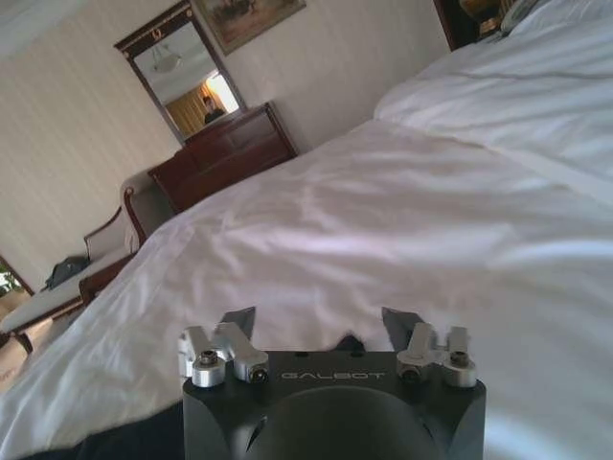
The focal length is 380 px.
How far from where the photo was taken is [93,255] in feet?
12.37

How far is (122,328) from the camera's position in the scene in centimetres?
74.5

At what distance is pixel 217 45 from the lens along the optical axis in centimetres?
318.7

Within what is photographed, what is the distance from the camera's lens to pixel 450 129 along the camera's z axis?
74.9cm

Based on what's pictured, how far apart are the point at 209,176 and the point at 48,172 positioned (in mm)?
1739

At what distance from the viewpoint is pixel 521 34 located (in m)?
1.07

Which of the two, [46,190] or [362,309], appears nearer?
[362,309]

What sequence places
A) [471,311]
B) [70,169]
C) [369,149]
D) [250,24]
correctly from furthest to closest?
[70,169] → [250,24] → [369,149] → [471,311]

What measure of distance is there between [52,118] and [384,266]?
3934 millimetres

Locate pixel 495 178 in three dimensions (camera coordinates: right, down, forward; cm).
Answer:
(27.1, -7.7, 52.2)

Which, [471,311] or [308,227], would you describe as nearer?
[471,311]

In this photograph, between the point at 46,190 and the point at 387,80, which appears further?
the point at 46,190

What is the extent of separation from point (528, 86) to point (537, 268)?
0.41 m

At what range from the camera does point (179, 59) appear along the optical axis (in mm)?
3202

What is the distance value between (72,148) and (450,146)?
3758 millimetres

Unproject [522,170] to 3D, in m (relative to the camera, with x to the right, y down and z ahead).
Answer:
(0.294, -0.085, 0.497)

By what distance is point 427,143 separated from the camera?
813 mm

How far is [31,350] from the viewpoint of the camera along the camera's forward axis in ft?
11.30

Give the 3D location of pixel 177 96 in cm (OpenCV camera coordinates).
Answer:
(-110.9, -121.8, 331.1)

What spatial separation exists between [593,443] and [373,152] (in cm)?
80.5

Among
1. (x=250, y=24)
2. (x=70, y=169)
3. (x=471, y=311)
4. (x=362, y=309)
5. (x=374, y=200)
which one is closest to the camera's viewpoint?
(x=471, y=311)

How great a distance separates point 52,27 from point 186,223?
2.96 meters

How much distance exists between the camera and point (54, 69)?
3.25 metres
